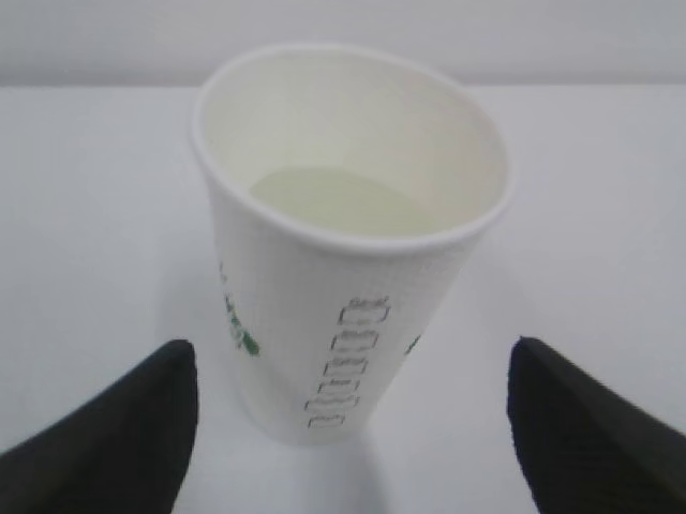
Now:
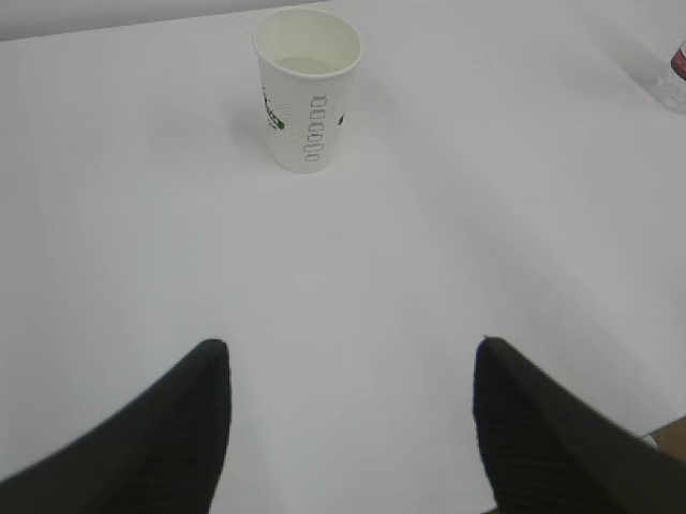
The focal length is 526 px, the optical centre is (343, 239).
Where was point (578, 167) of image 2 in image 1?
out of view
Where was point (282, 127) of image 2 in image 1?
[254, 352]
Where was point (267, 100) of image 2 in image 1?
[224, 279]
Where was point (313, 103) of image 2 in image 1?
[347, 315]
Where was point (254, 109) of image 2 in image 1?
[221, 269]
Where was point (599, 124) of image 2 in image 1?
out of view
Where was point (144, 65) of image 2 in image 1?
[36, 164]
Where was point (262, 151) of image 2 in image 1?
[212, 374]
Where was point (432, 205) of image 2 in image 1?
out of view
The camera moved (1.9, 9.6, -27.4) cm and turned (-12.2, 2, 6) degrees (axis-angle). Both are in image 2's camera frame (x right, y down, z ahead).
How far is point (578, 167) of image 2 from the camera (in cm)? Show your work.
In image 1: out of view, so can't triangulate
Depth ≈ 51.6 cm
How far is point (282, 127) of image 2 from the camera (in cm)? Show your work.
In image 1: (254, 352)
Lens distortion: small
With the camera's turn undone = (254, 352) rotated by (12.2, -2, -6) degrees = (244, 248)
Shift in y = 248 − 127 = 121 px
Pixels from centre = 248 − 239 = 9 px
Depth = (focal length × move down − pixels from centre × move ahead) / shift = (526 × 9.6 − 9 × (-27.4)) / 121 = (5049.6 − (-246.6)) / 121 = 5296.2 / 121 = 43.8 cm
